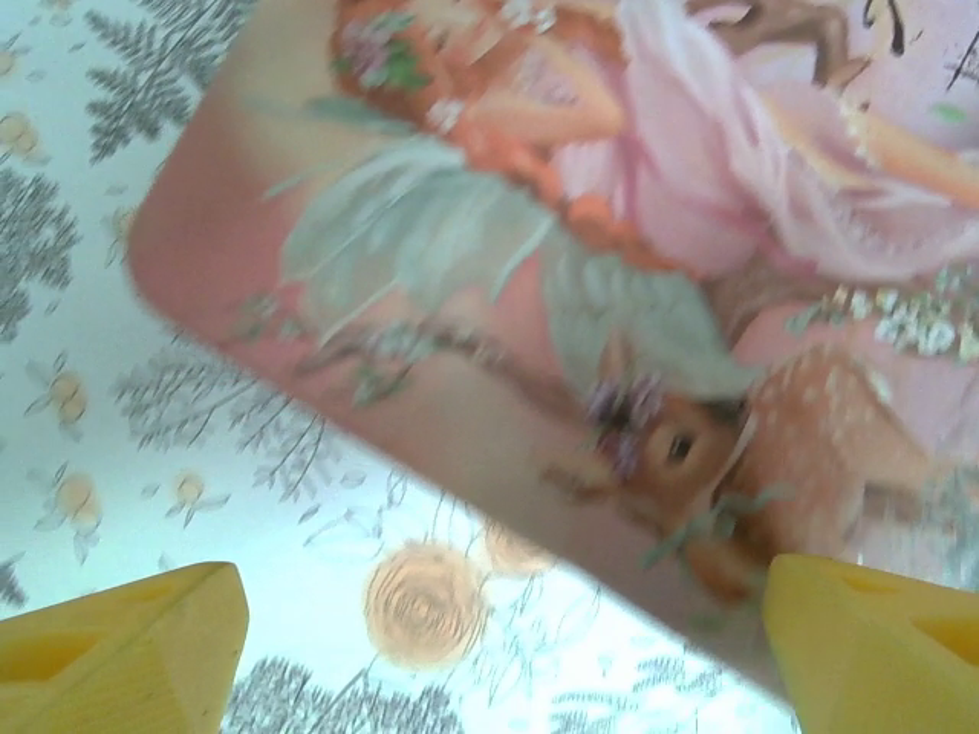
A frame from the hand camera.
Is the pink tin at [612, 276] inside 3.7 inches of the manipulator's finger tips? (yes/no)
=> Yes.
